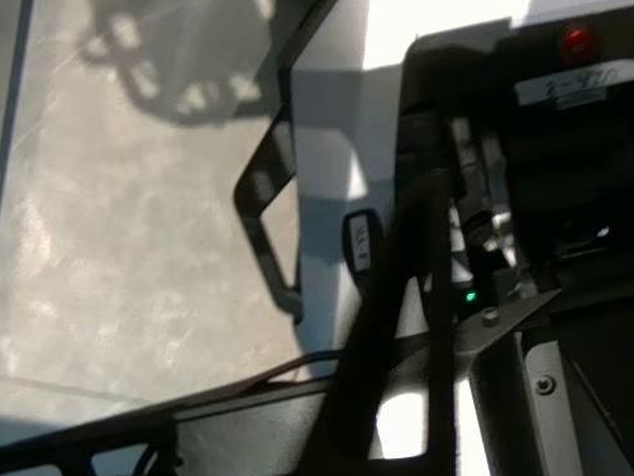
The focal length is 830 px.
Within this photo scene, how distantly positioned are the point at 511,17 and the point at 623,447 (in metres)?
0.361

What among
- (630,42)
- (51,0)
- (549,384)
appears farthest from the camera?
(51,0)

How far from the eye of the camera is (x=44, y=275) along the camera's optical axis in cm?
101.9

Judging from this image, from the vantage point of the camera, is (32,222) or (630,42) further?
(32,222)

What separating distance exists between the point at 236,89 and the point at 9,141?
236mm

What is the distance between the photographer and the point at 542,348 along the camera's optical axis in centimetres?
41.0

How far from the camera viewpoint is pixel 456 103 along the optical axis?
2.268ft

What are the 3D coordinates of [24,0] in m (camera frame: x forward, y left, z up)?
(0.841, 0.264, 0.221)

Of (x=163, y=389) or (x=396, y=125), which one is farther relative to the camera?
(x=163, y=389)

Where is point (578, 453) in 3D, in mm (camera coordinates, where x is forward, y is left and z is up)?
(411, -135, -113)

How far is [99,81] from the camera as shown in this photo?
87.9cm

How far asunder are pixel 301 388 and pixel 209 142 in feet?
1.685

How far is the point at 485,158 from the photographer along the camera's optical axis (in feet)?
2.361

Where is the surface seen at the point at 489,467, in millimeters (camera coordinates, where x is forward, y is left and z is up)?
(424, -90, -121)

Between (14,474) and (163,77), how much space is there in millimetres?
496

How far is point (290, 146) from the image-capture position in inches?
26.55

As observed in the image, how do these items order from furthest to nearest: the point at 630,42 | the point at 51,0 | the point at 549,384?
1. the point at 51,0
2. the point at 630,42
3. the point at 549,384

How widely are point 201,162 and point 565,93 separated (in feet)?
1.407

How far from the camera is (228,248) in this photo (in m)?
0.982

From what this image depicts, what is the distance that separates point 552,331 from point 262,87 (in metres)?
0.537

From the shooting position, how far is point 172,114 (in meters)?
0.895

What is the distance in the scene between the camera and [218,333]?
3.435 ft
